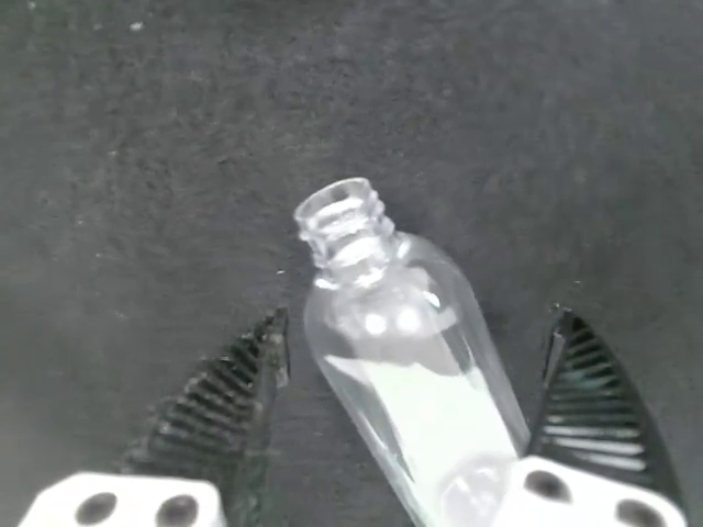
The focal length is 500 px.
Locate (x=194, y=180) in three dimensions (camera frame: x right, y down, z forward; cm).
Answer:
(-3.9, -2.1, 13.1)

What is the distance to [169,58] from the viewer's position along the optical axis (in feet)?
0.384

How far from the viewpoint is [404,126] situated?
123 mm

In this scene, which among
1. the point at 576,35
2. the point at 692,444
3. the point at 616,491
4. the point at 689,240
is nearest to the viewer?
the point at 616,491

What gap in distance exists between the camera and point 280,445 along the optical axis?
0.175 meters

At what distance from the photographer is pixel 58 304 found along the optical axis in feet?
0.495

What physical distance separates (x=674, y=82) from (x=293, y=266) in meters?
0.104

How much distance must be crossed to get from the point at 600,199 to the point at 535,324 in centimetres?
4.1

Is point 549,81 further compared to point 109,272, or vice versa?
point 109,272

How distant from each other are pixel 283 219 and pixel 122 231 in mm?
45

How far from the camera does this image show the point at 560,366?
102 mm

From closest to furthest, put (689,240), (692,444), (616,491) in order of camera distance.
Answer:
1. (616,491)
2. (689,240)
3. (692,444)

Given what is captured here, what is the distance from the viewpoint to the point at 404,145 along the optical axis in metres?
0.125

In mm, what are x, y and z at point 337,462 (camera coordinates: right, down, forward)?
(-3, 73, 178)

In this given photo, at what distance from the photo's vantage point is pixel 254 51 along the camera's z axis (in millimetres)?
115

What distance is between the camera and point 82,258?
0.143 meters

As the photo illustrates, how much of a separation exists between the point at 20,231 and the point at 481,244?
128 millimetres

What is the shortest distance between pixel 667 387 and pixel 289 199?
0.132 metres

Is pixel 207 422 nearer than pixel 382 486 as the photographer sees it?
Yes

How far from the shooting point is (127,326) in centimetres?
15.4

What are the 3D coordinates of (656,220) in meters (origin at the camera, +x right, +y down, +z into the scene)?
(0.082, -0.010, 0.132)

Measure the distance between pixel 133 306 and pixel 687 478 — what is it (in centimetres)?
19.8

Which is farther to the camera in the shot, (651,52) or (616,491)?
(651,52)
